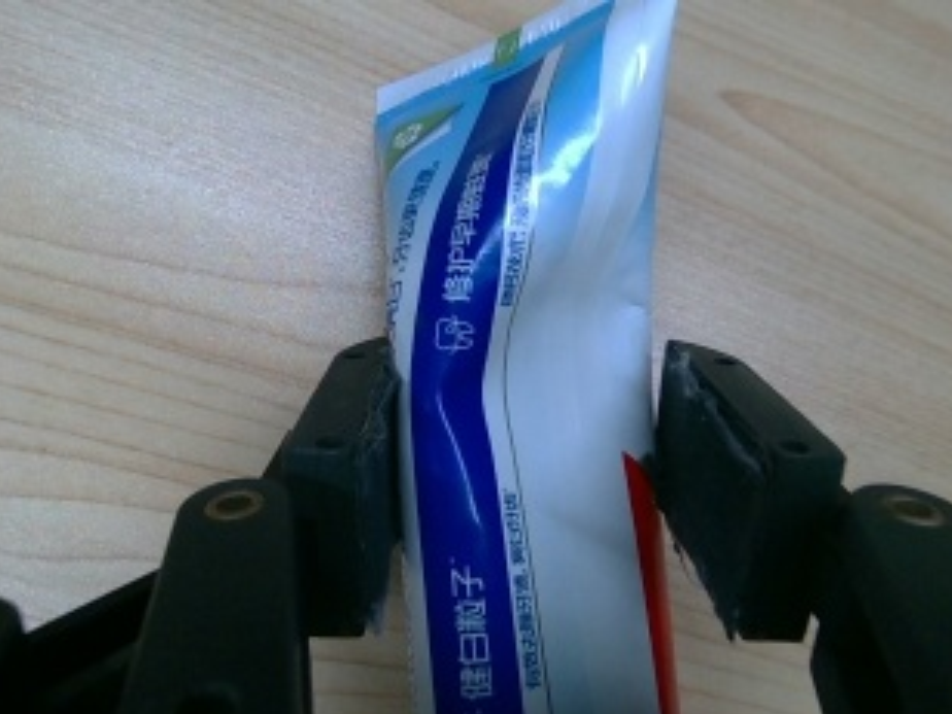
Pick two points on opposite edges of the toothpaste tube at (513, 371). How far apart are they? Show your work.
Actual size ≈ 3.1 cm
Opposite edges: (399, 372), (646, 370)
Apparent size = √((646 − 399)² + (372 − 370)²) = 247 px
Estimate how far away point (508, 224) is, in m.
0.092
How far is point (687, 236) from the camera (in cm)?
13.4
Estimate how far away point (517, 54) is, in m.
0.106
